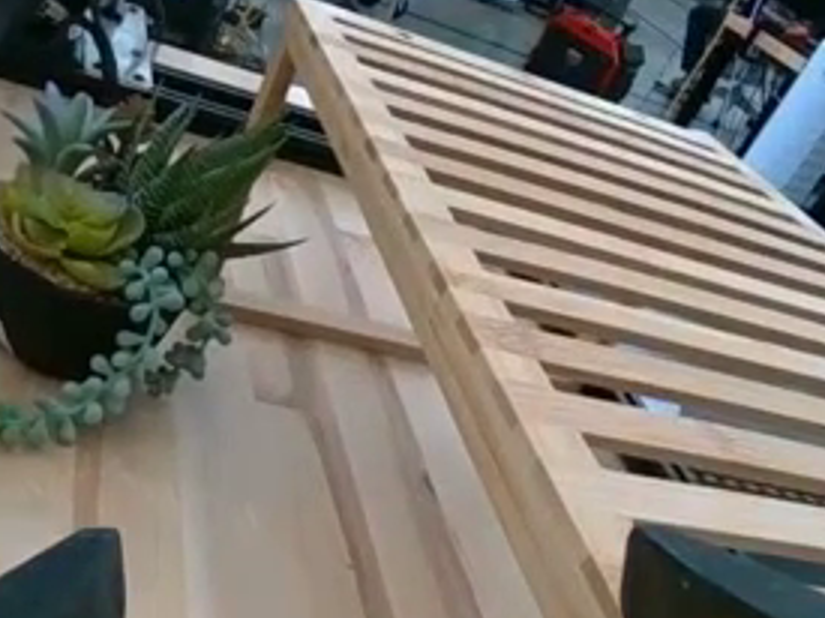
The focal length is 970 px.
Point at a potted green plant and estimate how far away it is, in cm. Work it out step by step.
Location: (115, 220)
Opposite edges: (81, 428), (163, 120)
Size in pixels = √((163 - 81)² + (428 - 120)²) = 319 px
Actual size ≈ 13.5 cm
Depth = focal length · actual size / size in pixels = 970 · 13.5 / 319 = 41.1 cm
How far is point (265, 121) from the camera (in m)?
0.464
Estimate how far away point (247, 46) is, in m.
3.373
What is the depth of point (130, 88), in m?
0.686
